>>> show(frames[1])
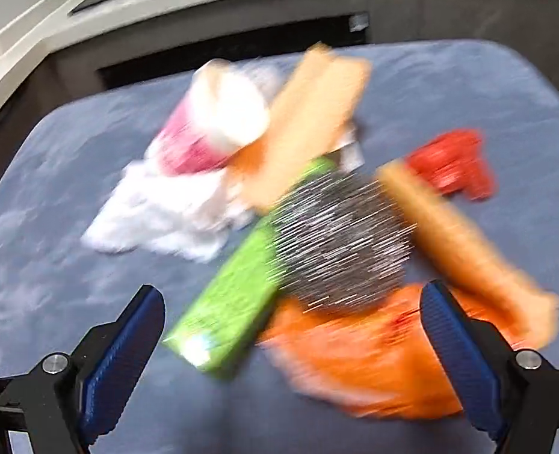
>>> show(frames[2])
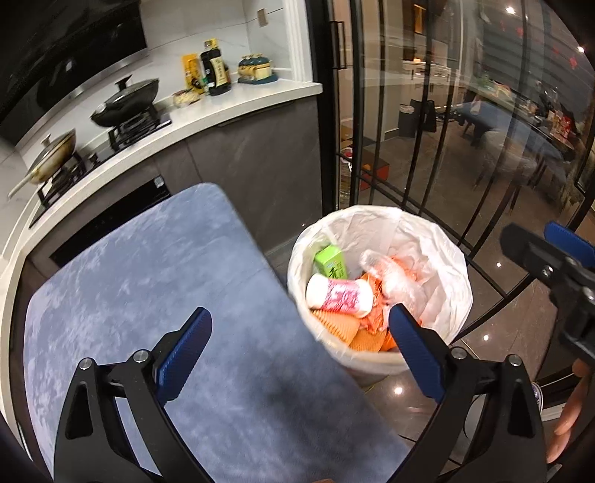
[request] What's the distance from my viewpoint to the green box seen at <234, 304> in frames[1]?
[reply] 0.196 metres
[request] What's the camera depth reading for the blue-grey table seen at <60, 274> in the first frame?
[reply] 0.272 metres
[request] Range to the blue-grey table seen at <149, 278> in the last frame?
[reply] 0.300 metres
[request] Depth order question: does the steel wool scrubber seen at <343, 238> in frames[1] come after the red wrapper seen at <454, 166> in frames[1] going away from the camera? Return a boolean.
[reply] false
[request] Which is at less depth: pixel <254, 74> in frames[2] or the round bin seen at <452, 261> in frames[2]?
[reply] the round bin seen at <452, 261> in frames[2]
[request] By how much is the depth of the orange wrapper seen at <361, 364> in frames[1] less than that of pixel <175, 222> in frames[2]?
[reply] 0.206 metres
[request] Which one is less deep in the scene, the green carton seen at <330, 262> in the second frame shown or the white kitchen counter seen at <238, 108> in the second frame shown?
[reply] the green carton
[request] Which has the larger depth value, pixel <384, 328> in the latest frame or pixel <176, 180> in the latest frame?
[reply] pixel <176, 180> in the latest frame
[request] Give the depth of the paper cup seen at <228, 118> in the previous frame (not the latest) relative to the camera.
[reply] 0.244 metres
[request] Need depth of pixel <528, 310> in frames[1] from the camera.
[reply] 0.150 metres
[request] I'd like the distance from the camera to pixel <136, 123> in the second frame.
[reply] 0.663 metres
